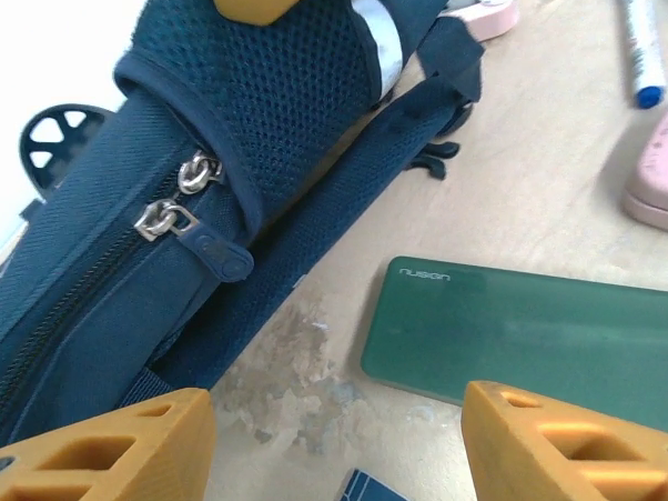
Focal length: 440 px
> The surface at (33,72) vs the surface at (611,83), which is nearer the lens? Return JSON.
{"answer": "surface at (611,83)"}
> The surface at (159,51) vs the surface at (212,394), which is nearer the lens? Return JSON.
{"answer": "surface at (159,51)"}
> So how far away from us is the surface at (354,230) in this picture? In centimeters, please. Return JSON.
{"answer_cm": 29.3}
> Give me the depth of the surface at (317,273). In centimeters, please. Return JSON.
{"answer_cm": 28.6}
